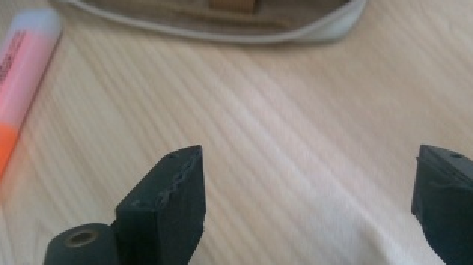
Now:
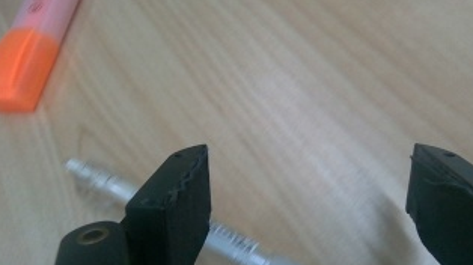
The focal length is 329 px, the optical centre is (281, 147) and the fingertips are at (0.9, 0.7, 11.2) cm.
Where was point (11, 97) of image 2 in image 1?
out of view
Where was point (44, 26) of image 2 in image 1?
[2, 113]
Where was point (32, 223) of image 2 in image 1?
out of view
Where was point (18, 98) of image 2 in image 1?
out of view
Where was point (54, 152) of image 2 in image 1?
[9, 253]
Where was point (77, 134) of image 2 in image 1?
[34, 233]
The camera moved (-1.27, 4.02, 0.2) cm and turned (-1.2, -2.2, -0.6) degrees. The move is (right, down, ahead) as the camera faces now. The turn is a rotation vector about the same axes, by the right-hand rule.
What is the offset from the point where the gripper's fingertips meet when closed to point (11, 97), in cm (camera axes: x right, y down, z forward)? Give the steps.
Same point in image 1: out of view, so can't triangulate
Depth ≈ 14.8 cm
Right of the camera ≈ -12.3 cm
Down from the camera ≈ -2.3 cm
Offset = (right, down, depth) - fingertips = (-12.3, -2.3, 14.8) - (0.9, 0.7, 11.2) = (-13.2, -3.0, 3.6) cm
Between the fingers? no
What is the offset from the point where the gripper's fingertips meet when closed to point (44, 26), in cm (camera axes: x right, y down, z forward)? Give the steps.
Same point in image 1: (2, 113)
Lens distortion: small
Without the rotation = (2, 113) rotated by (1.2, 2.2, 0.6) degrees = (23, 104)
Shift in y = 104 - 26 = 78 px
Pixels from centre = 104 - 147 = -43 px
Depth = (focal length × move down - pixels from centre × move ahead) / shift = (329 × 4.02 - (-43) × 0.2) / 78 = (1322.58 - (-8.6)) / 78 = 1331.18 / 78 = 17.1 cm
Right of the camera ≈ -12.5 cm
Down from the camera ≈ -6.4 cm
Offset = (right, down, depth) - fingertips = (-12.5, -6.4, 17.1) - (0.9, 0.7, 11.2) = (-13.4, -7.1, 5.9) cm
Between the fingers? no
